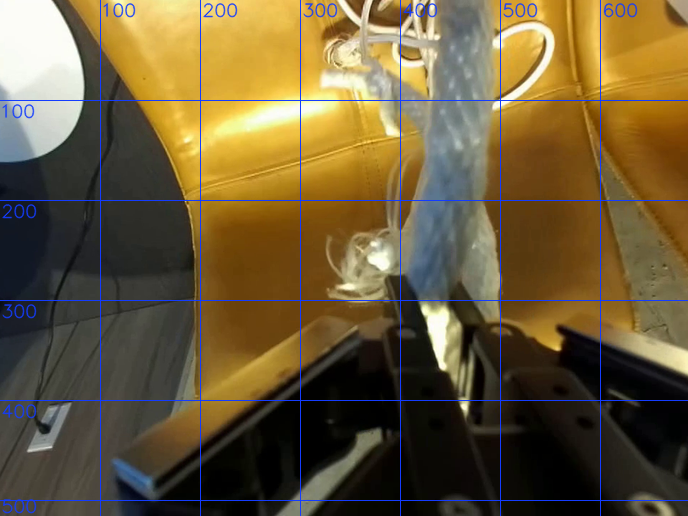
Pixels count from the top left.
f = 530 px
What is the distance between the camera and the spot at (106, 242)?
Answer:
Seen from the camera, the spot at (106, 242) lies at a depth of 1.59 m.
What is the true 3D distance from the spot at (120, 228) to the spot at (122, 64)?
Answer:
Measured in 3D, the distance from the spot at (120, 228) to the spot at (122, 64) is 1.14 m.
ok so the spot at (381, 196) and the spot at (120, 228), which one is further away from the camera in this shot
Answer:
Seen from the camera, of the spot at (381, 196) and the spot at (120, 228) the further one is the spot at (120, 228).
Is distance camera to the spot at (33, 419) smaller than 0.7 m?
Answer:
no
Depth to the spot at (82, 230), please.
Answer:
The estimated depth of the spot at (82, 230) from the camera is 1.57 m.
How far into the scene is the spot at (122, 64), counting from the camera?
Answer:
The distance between the lens and the spot at (122, 64) is 0.51 m.
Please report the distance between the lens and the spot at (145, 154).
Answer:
The camera is separated from the spot at (145, 154) by 1.39 m.
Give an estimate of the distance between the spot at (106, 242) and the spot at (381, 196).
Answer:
A string stretched from the spot at (106, 242) to the spot at (381, 196) would measure 1.31 m.
